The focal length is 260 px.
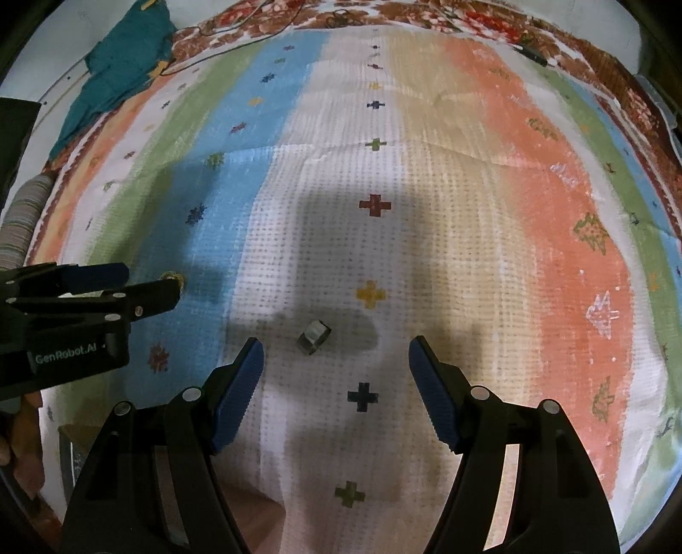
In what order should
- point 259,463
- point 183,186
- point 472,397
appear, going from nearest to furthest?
point 472,397
point 259,463
point 183,186

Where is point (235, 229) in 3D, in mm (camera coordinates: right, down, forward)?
(-72, -34, 169)

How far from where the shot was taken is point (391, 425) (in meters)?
0.117

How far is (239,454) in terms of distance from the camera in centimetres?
11.9

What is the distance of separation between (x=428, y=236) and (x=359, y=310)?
2.41 inches

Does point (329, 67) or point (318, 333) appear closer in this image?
point (318, 333)

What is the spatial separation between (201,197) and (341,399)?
186 mm

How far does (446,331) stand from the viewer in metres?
0.132

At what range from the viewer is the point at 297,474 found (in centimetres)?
11.1

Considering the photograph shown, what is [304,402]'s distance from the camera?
12.7 centimetres

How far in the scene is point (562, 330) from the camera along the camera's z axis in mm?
123

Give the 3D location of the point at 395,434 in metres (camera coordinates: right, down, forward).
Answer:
(0.028, 0.080, 0.115)

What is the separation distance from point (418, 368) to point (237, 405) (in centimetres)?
7.2

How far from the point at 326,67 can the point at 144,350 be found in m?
0.356

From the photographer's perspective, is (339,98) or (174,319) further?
(339,98)

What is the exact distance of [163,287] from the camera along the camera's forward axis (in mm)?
118

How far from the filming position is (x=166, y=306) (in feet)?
0.393

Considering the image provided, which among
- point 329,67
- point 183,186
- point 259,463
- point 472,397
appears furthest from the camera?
point 329,67

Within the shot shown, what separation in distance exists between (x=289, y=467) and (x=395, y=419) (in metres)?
0.063

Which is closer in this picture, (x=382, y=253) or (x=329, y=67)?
(x=382, y=253)

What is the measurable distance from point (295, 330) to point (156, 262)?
13.2cm

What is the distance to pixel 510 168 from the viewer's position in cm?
16.6

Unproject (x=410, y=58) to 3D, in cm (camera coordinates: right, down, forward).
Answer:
(9.5, -30.1, 25.4)
